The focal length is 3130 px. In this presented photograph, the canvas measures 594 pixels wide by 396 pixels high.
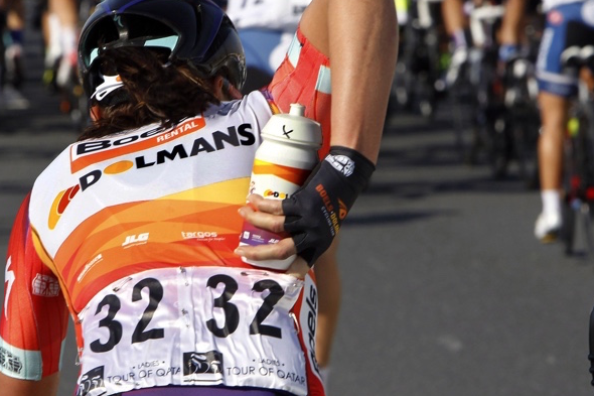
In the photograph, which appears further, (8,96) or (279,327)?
(8,96)

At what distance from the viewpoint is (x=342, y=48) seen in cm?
549

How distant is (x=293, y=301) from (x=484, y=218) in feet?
51.9

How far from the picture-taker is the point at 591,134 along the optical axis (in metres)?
18.3

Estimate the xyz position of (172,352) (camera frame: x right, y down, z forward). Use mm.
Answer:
(-193, 239, 4848)

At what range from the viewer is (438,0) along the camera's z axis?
92.9 feet

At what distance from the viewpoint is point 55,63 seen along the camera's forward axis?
95.7 feet

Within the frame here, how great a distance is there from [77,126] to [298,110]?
21.3 metres

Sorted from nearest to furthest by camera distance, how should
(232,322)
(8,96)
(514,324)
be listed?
1. (232,322)
2. (514,324)
3. (8,96)

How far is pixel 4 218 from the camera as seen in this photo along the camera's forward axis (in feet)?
67.9

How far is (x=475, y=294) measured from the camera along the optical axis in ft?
55.4

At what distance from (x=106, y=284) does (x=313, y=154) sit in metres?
0.43

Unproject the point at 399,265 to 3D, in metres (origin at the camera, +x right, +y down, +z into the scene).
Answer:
(0.60, 0.39, 18.32)

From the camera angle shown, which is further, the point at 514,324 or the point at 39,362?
the point at 514,324

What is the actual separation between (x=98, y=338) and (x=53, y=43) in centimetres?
2412

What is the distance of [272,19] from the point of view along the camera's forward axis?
12.1 meters

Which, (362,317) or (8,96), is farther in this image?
(8,96)

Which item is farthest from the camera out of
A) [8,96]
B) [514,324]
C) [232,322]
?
[8,96]

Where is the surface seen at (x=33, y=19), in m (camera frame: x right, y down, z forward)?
(-3.21, -2.18, 38.17)

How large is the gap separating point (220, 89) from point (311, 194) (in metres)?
0.64

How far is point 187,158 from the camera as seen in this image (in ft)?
17.1

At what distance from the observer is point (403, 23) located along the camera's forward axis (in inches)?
1060

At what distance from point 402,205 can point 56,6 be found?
621 cm
